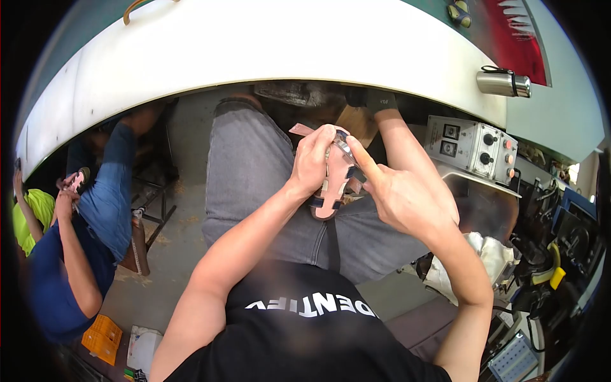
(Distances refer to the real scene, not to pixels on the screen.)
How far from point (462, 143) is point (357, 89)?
0.441 m

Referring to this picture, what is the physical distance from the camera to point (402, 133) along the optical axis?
0.444m

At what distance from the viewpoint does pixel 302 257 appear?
1.137ft

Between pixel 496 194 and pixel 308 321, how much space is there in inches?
28.00

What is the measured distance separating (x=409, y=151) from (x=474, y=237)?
27.0 centimetres

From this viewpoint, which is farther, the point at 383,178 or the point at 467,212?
the point at 467,212

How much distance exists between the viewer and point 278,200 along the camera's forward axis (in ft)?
0.984

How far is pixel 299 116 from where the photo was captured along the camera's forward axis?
37.14 inches

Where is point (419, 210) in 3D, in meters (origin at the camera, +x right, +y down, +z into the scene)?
(0.133, 0.017, 0.219)

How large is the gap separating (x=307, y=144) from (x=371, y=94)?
0.335 metres

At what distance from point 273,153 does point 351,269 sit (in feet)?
0.976

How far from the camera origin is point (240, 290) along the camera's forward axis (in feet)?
0.956

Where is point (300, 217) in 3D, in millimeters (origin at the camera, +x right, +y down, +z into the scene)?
(-25, 43, 398)

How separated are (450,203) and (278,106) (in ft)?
2.949

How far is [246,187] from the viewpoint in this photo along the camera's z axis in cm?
36.4

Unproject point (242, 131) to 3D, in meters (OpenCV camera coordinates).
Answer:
(-0.137, -0.126, 0.347)

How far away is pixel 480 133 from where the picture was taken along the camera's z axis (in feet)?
1.539

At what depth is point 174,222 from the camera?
3.534 ft

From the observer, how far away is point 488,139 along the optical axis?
445 mm
